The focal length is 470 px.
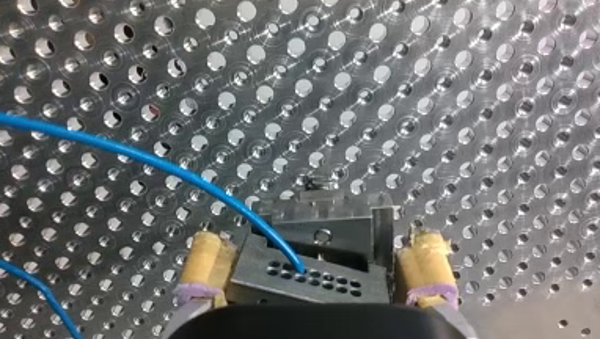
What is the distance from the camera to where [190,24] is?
228 mm

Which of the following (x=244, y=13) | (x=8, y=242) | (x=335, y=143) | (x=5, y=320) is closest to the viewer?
(x=244, y=13)

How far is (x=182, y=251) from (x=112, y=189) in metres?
0.05

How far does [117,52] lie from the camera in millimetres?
234

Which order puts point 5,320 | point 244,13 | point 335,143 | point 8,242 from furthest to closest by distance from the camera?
point 5,320, point 8,242, point 335,143, point 244,13

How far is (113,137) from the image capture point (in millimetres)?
251

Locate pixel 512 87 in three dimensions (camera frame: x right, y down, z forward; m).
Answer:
(0.108, -0.042, 0.239)

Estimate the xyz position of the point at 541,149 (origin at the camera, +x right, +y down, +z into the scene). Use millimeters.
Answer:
(129, -11, 252)

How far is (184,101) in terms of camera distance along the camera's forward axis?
0.24m

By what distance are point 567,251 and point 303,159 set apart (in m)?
0.17

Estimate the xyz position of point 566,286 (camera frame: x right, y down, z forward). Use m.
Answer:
(0.163, 0.072, 0.286)

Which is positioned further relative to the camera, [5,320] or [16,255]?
[5,320]

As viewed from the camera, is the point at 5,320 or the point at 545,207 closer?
the point at 545,207

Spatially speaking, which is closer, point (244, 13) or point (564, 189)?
point (244, 13)

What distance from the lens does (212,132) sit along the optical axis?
0.818ft

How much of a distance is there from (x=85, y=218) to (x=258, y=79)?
0.420 ft

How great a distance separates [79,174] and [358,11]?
170 millimetres

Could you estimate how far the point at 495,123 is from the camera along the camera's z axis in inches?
9.69

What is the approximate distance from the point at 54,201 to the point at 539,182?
26.9 centimetres

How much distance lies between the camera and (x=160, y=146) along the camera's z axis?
0.829ft

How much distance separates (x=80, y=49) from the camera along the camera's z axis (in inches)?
9.17

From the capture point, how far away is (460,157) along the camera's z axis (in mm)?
254
